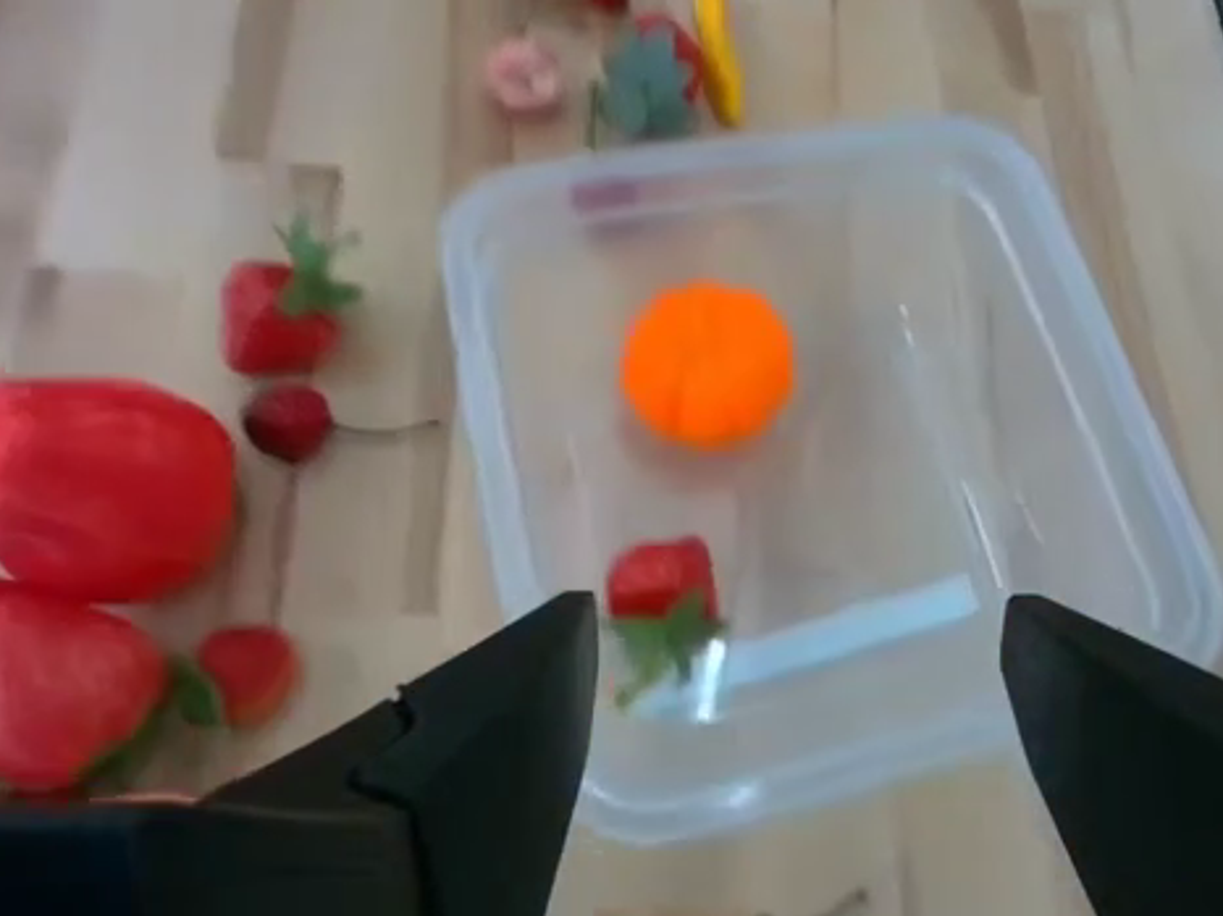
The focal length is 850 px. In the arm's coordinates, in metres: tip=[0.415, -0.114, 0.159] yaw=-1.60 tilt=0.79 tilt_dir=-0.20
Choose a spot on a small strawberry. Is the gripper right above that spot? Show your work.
Small strawberry: at (662, 583)
Spot straight below the gripper: (675, 759)
Offset right in the picture ≈ -0.008 m
Offset up in the picture ≈ 0.041 m
Picture right, in the arm's axes = (cos(yaw), sin(yaw)) = (cos(-1.60), sin(-1.60)) = (-0.029, -1.000)
Picture up, in the arm's axes = (-sin(yaw), cos(yaw)) = (1.000, -0.029)
Move = offset right × picture right + offset up × picture up = -0.008 × (-0.029, -1.000) + 0.041 × (1.000, -0.029) = (0.041, 0.007) m
Goal = tip + move = (0.415, -0.114) + (0.041, 0.007) = (0.456, -0.107) m
Length of the move = √(0.041² + 0.007²) = 0.042 m
Lined up (within 0.02 m)? 0.042 ≥ 0.02, so no
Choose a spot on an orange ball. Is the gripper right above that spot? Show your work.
Orange ball: at (707, 366)
Spot straight below the gripper: (675, 759)
Offset right in the picture ≈ 0.000 m
Offset up in the picture ≈ 0.101 m
Picture right, in the arm's axes = (cos(yaw), sin(yaw)) = (cos(-1.60), sin(-1.60)) = (-0.029, -1.000)
Picture up, in the arm's axes = (-sin(yaw), cos(yaw)) = (1.000, -0.029)
Move = offset right × picture right + offset up × picture up = 0.000 × (-0.029, -1.000) + 0.101 × (1.000, -0.029) = (0.101, -0.003) m
Goal = tip + move = (0.415, -0.114) + (0.101, -0.003) = (0.516, -0.117) m
Length of the move = √(0.101² + (-0.003)²) = 0.101 m
Lined up (within 0.02 m)? 0.101 ≥ 0.02, so no
